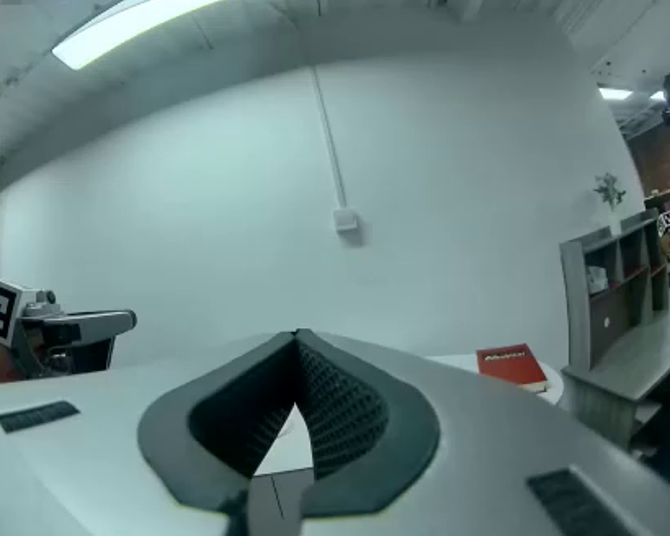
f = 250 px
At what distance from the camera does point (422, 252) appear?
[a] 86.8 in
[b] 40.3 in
[b] 40.3 in
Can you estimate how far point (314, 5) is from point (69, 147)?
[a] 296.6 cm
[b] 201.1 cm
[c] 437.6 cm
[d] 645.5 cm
[b] 201.1 cm
